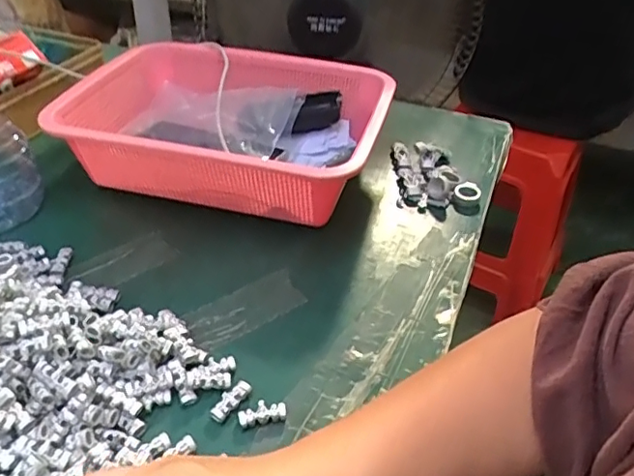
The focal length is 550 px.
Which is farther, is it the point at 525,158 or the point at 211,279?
the point at 525,158

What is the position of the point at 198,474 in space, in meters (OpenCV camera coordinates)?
(-0.049, 0.099, 0.231)

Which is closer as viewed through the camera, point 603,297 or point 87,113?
point 603,297

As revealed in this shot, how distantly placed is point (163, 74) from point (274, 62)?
0.125m

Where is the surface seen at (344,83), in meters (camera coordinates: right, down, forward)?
(0.030, -0.165, 0.593)

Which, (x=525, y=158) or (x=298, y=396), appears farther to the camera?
(x=525, y=158)

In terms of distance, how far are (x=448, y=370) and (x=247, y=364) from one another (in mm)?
139

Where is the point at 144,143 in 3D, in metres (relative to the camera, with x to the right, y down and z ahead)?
(-0.144, -0.079, 0.464)

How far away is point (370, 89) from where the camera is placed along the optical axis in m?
0.568

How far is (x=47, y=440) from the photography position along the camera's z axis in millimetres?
318

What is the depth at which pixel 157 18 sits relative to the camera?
635 mm

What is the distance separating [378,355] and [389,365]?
12mm

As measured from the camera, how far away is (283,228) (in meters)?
0.513

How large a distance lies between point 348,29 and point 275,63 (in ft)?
0.420

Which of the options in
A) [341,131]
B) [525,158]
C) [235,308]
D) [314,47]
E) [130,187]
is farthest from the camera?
[525,158]

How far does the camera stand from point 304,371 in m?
0.385

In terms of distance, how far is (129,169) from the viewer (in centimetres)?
50.4

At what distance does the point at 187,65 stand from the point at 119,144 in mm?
185

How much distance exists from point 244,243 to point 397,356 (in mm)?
175

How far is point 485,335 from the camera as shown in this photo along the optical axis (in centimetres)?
34.6

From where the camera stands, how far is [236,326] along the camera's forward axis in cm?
41.8

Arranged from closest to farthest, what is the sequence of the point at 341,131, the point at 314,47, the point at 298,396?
the point at 298,396 < the point at 341,131 < the point at 314,47

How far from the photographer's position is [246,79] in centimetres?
63.7
